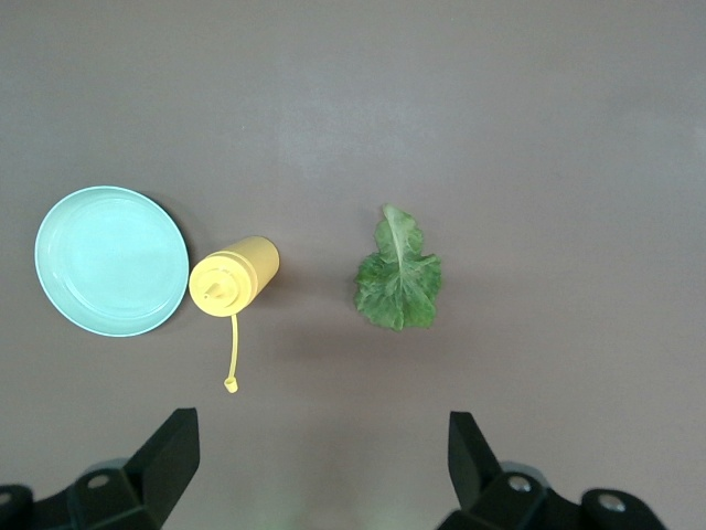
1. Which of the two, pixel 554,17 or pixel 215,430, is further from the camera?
pixel 215,430
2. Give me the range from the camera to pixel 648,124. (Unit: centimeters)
55
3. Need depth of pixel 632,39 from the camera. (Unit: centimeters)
53
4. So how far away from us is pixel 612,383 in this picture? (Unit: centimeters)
61
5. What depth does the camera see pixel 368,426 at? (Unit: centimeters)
62
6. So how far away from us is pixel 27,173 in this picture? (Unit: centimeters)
55
